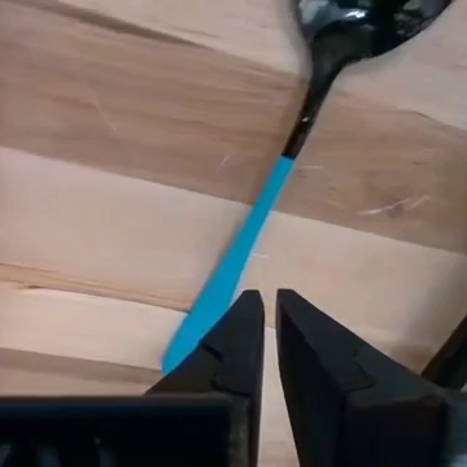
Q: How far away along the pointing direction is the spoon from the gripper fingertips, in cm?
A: Estimated 3.2 centimeters.
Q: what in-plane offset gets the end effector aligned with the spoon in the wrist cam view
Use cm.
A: 2.3 centimeters to the right and 6.8 centimeters up, roughly.
